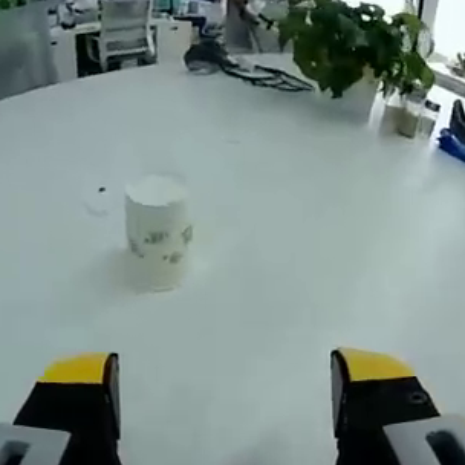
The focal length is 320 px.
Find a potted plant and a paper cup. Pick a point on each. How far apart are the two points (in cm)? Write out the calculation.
Potted plant: pixel (346, 45), depth ≈ 55.1 cm
Paper cup: pixel (156, 204), depth ≈ 23.5 cm
Offset in the image plane ≈ 42.8 cm
Depth offset = 55.1 - 23.5 = 31.6 cm
Distance = √(offset in the image plane² + depth offset²) = √(42.8² + 31.6²) = 53.2 cm
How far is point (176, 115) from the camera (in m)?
0.611
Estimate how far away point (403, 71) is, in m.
0.595
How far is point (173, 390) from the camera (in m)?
0.199
